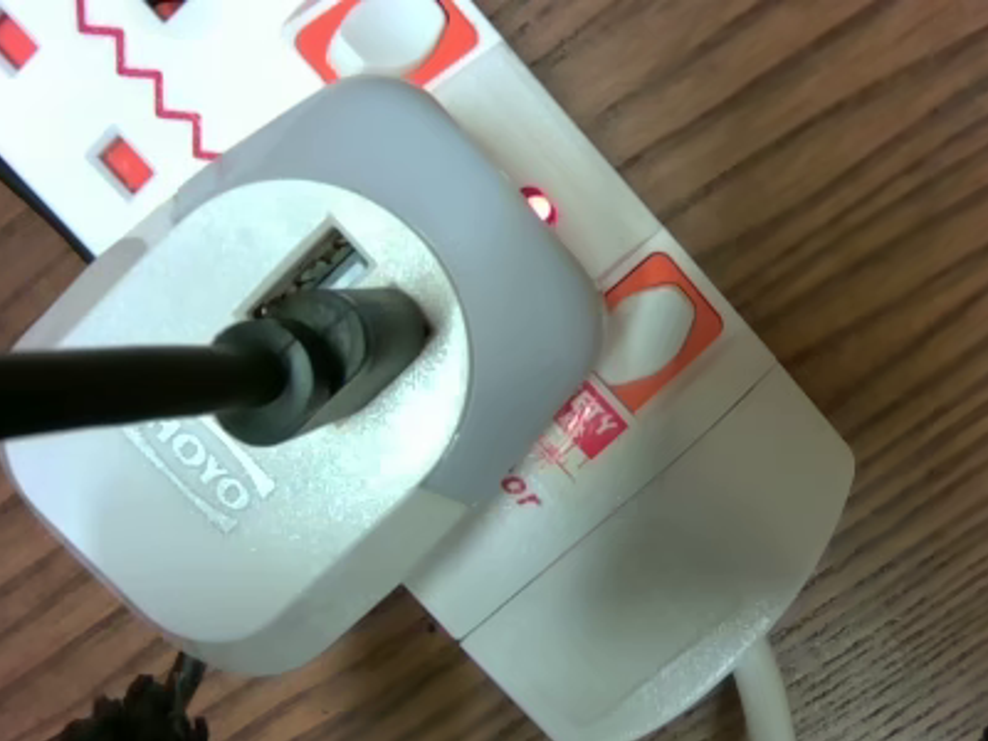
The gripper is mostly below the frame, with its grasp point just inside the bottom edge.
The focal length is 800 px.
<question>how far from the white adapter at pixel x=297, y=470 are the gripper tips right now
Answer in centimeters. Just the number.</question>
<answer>4.7</answer>
